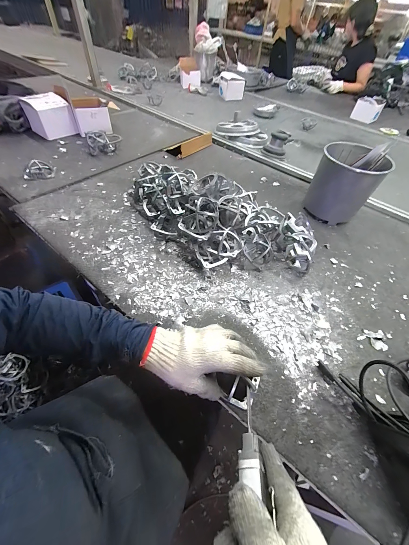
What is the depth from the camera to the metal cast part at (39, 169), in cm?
71.0
